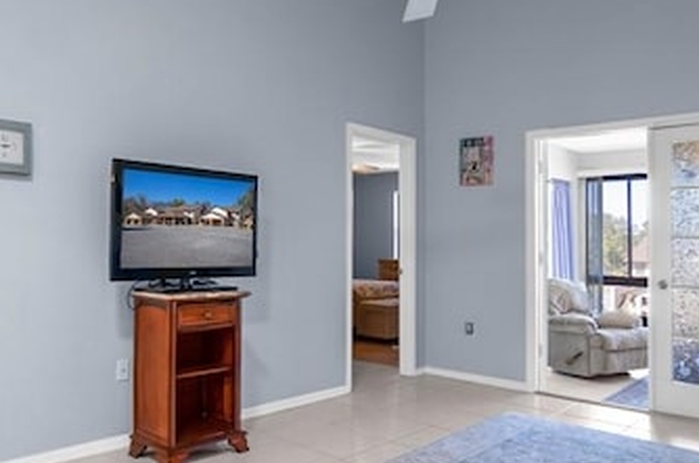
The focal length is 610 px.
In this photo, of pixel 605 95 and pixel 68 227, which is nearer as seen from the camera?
pixel 68 227

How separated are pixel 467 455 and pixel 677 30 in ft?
10.5

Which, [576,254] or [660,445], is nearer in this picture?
[660,445]

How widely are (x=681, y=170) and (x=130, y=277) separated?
3.77 m

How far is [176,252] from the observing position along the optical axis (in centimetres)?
332

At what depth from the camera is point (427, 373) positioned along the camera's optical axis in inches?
217

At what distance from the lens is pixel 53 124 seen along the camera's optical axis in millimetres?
3068

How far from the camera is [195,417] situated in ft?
11.3

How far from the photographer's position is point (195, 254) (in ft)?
11.2

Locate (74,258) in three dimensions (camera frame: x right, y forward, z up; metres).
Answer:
(-1.48, 3.12, -0.15)

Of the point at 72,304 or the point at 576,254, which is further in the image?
the point at 576,254

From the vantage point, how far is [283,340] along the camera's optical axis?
4.25 metres

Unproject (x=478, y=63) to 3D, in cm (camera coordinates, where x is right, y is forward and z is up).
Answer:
(104, 536, 139)

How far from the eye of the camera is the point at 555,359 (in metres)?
5.80

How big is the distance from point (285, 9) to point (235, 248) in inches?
71.3

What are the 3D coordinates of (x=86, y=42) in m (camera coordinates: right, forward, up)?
(-1.43, 3.22, 1.01)

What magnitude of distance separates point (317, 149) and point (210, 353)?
1785 mm

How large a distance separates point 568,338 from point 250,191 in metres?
3.47

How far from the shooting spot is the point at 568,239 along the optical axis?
28.5 feet

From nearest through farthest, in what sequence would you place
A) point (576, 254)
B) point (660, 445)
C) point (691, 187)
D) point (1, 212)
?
point (1, 212) → point (660, 445) → point (691, 187) → point (576, 254)

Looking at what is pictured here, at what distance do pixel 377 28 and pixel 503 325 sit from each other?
2.62 metres

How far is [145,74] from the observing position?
11.4 ft

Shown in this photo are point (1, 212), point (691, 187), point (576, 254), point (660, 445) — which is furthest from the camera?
point (576, 254)
